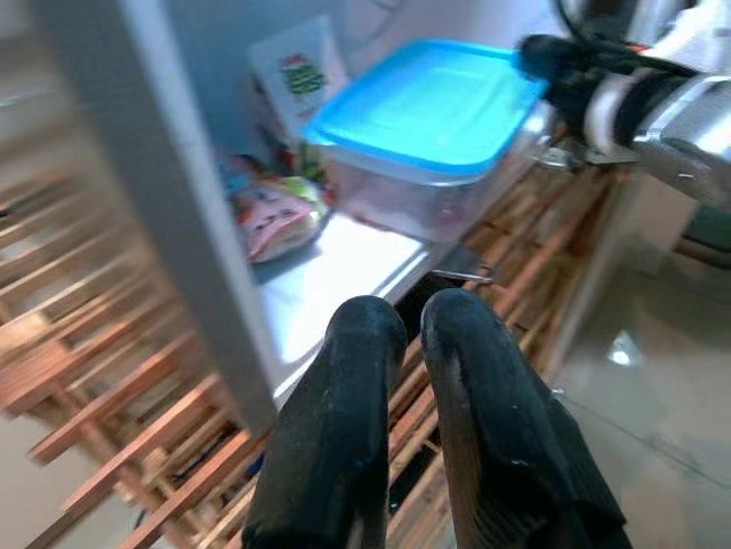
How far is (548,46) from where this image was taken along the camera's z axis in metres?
0.33

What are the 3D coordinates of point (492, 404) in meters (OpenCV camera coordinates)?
(0.017, 0.018, 0.064)

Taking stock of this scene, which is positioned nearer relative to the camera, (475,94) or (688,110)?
(688,110)

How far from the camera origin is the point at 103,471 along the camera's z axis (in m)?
0.27

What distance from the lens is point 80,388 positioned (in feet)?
1.04

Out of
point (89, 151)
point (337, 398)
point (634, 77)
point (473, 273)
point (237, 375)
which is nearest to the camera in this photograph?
point (337, 398)

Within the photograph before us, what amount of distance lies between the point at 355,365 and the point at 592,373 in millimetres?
1009

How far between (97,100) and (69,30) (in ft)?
0.06

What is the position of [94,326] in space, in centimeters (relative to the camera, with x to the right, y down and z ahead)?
(-20.4, 3.8, 34.0)

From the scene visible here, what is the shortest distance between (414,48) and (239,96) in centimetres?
16.1

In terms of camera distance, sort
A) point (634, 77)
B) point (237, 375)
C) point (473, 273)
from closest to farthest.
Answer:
point (237, 375) → point (634, 77) → point (473, 273)

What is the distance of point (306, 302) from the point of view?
30.4 cm

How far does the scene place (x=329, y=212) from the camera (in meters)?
0.36

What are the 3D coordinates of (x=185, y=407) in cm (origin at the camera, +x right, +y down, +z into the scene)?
(-11.4, 8.1, 28.4)

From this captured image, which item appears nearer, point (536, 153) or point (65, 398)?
point (65, 398)

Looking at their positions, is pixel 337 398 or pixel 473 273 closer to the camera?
pixel 337 398

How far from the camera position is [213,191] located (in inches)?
6.89

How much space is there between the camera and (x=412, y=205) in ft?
1.06

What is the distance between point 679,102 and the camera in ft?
0.87

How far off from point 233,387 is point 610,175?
17.12 inches

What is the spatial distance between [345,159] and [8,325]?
0.913 ft

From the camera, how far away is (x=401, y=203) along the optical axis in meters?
0.33
